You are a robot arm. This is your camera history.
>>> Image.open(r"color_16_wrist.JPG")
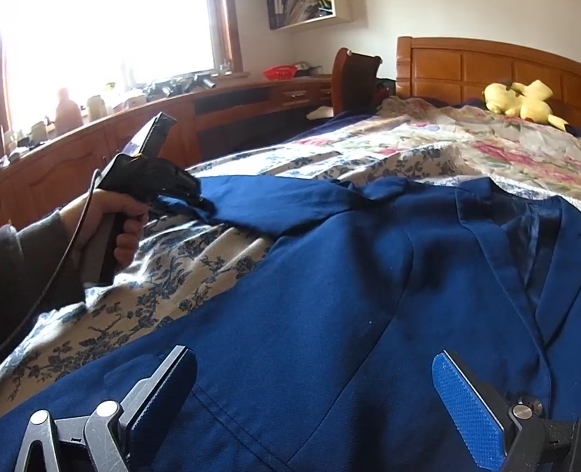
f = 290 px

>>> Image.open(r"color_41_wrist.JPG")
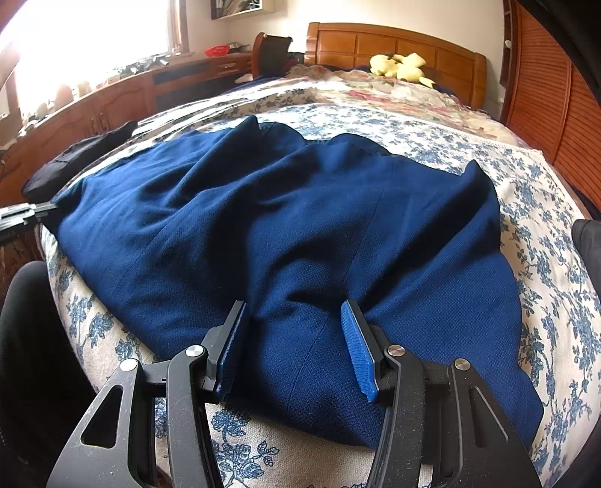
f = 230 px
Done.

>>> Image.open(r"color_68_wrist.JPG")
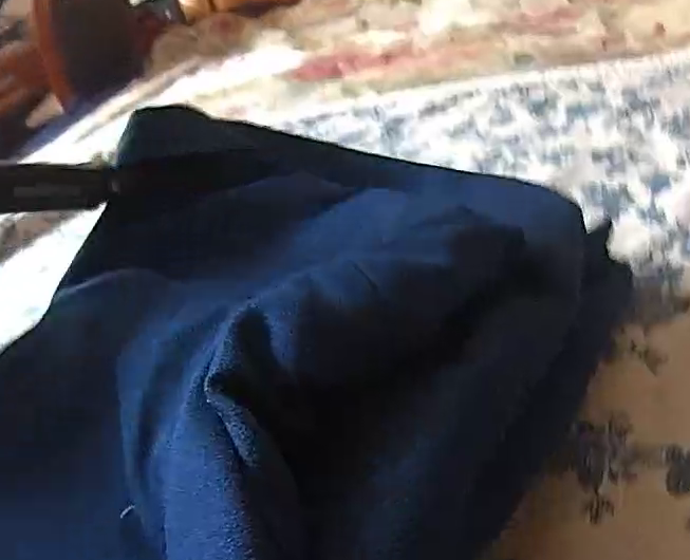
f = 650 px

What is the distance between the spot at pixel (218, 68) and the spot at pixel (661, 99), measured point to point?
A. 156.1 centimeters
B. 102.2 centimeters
B
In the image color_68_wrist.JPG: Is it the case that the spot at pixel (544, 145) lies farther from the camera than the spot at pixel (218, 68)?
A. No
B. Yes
A
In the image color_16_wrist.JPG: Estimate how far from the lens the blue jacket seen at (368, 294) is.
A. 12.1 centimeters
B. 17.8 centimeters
B
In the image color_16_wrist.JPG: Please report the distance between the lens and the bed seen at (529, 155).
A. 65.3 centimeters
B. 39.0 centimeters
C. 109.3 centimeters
A
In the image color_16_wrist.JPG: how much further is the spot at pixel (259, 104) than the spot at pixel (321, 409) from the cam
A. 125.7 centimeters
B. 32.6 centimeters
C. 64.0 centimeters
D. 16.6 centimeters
A
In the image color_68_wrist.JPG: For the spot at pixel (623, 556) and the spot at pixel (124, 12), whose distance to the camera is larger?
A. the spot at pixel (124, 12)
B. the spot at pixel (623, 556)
A
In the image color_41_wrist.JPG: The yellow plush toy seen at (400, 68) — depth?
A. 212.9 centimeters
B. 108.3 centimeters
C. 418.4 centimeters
B
